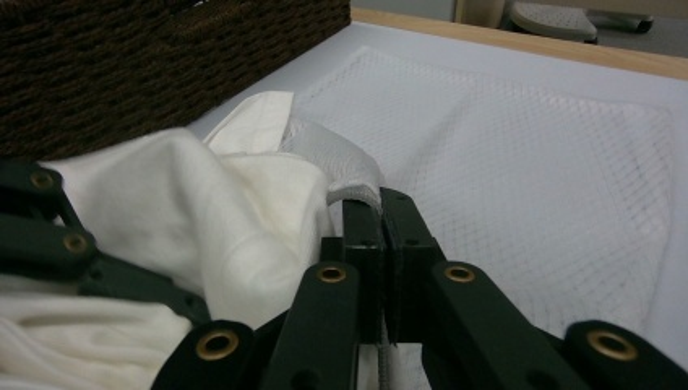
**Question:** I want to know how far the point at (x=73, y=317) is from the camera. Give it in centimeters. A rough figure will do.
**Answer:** Approximately 9 centimeters.

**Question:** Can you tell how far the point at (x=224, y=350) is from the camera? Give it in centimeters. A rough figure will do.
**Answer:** 6 centimeters from the camera.

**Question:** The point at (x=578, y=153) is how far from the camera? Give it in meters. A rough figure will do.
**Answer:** 0.24 meters, roughly.

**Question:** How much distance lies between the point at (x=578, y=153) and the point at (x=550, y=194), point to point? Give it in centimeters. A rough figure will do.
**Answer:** Around 5 centimeters, point to point.

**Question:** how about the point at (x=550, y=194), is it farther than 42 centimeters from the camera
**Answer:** no

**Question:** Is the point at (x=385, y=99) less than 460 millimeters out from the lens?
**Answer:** yes

